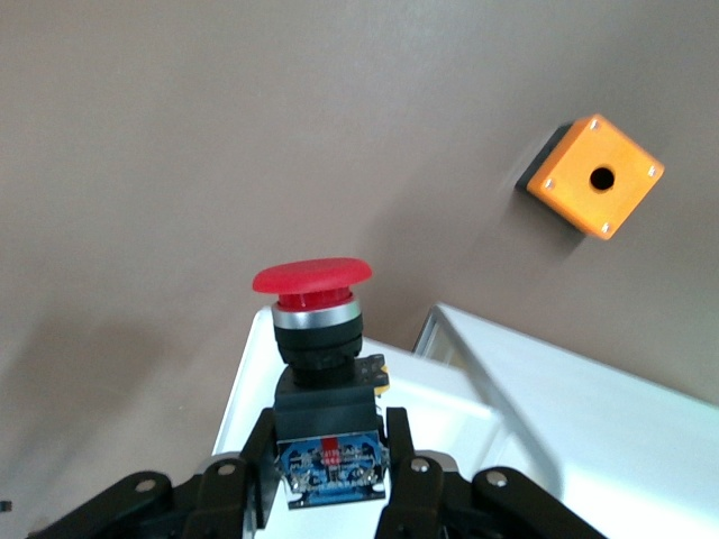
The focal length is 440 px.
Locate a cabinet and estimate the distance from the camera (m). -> Not in the image.
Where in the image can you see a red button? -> [315, 326]
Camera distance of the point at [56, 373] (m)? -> 0.468
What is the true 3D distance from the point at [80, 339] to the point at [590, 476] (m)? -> 0.484
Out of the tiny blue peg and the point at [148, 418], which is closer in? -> Not in frame.
